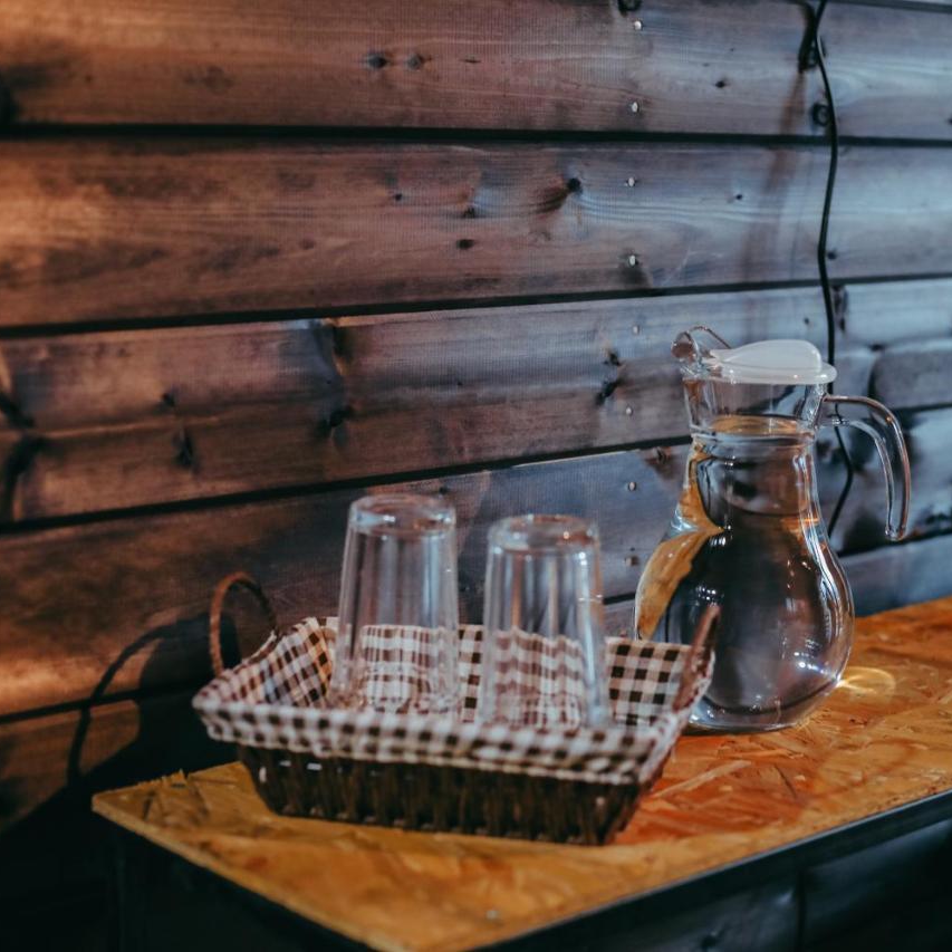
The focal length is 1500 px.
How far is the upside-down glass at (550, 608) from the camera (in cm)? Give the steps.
Opposite edges: (543, 514), (542, 727)
Real span ≈ 15.2 cm
Apparent span = √((543 − 542)² + (727 − 514)²) = 213 px
Distance from the camera = focal length × real span ÷ apparent span = 1500 × 15.2 ÷ 213 = 107.0 cm
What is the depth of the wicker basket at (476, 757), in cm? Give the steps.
Opposite edges: (198, 692), (683, 731)
Real span ≈ 33.0 cm
Apparent span = √((683 − 198)² + (731 − 692)²) = 487 px
Distance from the camera = focal length × real span ÷ apparent span = 1500 × 33.0 ÷ 487 = 101.6 cm
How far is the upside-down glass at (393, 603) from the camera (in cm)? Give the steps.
Opposite edges: (394, 493), (393, 712)
Real span ≈ 16.3 cm
Apparent span = √((394 − 393)² + (712 − 493)²) = 219 px
Distance from the camera = focal length × real span ÷ apparent span = 1500 × 16.3 ÷ 219 = 111.6 cm
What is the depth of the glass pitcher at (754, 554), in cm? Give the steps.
Opposite edges: (799, 339), (741, 731)
Real span ≈ 33.6 cm
Apparent span = √((799 − 741)² + (731 − 339)²) = 396 px
Distance from the camera = focal length × real span ÷ apparent span = 1500 × 33.6 ÷ 396 = 127.3 cm
